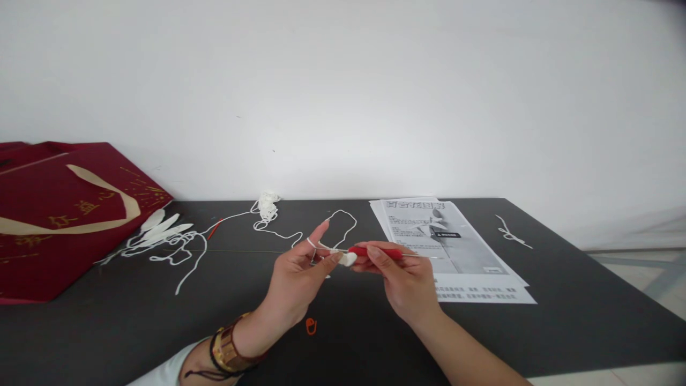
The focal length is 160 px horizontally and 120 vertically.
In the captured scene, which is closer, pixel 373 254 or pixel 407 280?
pixel 407 280

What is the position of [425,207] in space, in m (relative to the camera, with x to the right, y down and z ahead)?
(0.246, 0.059, 0.471)

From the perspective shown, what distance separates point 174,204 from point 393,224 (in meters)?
0.581

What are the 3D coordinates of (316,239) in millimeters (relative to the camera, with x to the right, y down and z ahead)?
(-31, 84, 218)

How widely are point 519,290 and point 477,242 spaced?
0.381 feet

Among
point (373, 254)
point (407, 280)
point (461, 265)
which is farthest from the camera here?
point (461, 265)

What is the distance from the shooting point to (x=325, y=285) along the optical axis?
1.099ft

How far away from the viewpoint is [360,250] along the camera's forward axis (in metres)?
0.212

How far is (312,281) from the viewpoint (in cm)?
17.5

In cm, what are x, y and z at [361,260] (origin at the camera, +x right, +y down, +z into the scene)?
(2.8, 11.6, 21.0)

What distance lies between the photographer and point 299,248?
207mm

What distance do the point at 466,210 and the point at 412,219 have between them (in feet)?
0.600

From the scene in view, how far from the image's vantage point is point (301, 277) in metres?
0.176

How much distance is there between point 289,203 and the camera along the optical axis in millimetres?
462

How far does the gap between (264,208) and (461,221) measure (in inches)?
20.20

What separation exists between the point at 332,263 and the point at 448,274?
25.5 centimetres

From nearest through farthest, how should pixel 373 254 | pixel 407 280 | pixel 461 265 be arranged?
pixel 407 280
pixel 373 254
pixel 461 265

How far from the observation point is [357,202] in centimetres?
47.3

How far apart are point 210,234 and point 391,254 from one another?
15.33 inches

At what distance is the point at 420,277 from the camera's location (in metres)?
0.181

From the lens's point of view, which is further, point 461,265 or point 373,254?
point 461,265

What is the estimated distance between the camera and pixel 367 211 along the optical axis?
1.459ft
